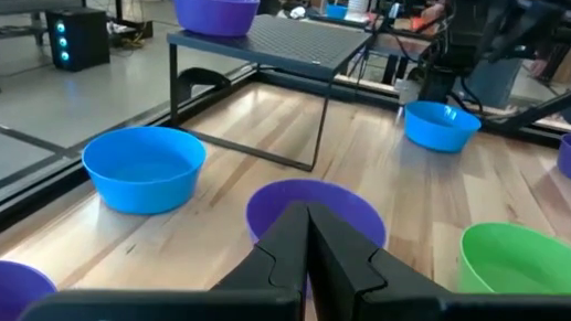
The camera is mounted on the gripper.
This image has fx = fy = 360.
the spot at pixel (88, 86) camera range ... 249.0 cm.
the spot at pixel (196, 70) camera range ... 59.6 cm.
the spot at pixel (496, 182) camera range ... 48.7 cm.
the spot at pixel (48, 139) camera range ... 183.3 cm.
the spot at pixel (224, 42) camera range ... 43.1 cm.
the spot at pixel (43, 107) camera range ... 213.0 cm.
